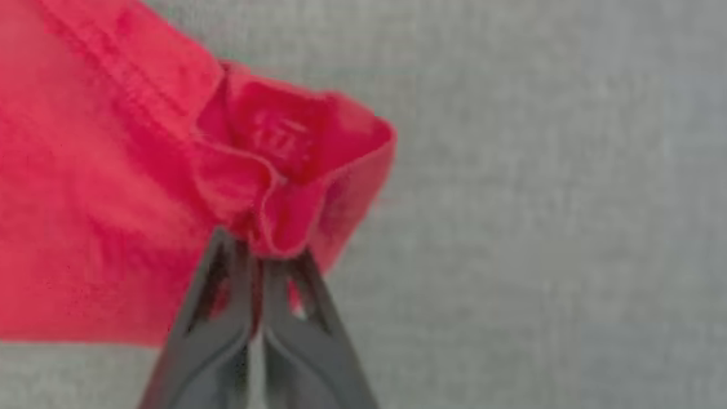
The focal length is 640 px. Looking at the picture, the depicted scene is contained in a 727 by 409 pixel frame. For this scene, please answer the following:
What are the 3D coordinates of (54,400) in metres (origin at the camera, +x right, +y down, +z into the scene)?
(-0.076, 0.049, 0.146)

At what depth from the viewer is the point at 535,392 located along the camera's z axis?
7.05 inches

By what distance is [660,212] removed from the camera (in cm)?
18.9

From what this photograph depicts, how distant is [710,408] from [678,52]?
10.0 cm

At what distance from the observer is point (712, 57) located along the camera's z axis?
0.20 meters

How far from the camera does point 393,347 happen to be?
0.17 m

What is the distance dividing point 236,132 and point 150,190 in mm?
26

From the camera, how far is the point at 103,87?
144mm

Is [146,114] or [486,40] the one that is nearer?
[146,114]

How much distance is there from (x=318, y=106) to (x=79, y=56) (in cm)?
6.0

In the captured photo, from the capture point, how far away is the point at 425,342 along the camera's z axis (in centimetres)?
17.1

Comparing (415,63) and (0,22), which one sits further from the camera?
(415,63)

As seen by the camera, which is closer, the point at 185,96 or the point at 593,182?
the point at 185,96

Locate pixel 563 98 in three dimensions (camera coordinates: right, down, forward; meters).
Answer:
(0.053, -0.029, 0.183)

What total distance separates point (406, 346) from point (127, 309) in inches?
2.86

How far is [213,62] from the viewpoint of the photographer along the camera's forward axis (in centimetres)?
14.5

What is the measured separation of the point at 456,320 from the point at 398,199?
3.6cm

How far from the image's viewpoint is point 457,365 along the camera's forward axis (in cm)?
17.4

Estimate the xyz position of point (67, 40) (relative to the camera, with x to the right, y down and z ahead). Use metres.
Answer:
(-0.072, -0.040, 0.144)

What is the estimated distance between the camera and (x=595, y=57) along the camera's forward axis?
0.19 m

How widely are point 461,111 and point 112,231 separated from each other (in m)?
0.10
